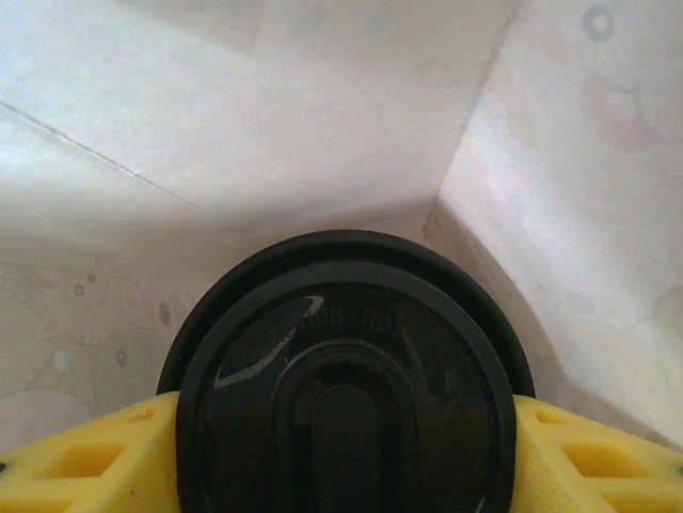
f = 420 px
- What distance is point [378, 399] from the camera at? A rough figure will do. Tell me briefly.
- About 3 in.
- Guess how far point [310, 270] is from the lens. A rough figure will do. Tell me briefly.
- Roughly 3 in.
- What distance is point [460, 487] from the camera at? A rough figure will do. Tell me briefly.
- Looks like 3 in.
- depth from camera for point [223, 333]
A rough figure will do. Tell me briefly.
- I'd estimate 3 in.
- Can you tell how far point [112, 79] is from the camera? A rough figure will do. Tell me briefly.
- It's roughly 3 in from the lens.
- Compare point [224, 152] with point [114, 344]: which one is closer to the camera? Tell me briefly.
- Point [224, 152], it seems.
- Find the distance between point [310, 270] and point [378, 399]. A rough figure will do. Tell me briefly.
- About 1 in.
